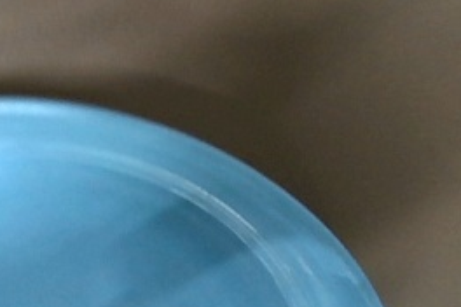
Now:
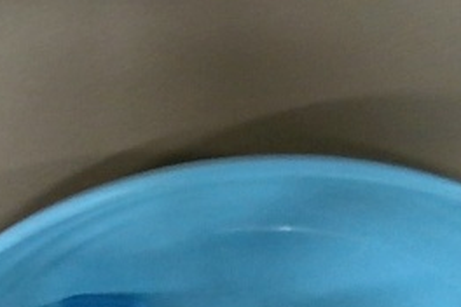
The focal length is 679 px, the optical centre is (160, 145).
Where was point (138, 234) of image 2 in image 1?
out of view
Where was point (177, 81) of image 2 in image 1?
out of view
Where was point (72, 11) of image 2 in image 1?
out of view
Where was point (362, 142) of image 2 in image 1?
out of view
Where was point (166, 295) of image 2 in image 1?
out of view
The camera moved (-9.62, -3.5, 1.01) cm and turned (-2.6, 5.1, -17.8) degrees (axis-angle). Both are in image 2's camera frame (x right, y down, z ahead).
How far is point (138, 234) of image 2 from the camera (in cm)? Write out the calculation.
Same point in image 1: out of view, so can't triangulate
Depth ≈ 15.1 cm
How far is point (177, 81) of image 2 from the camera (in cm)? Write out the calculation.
Same point in image 1: out of view, so can't triangulate
Depth ≈ 14.5 cm
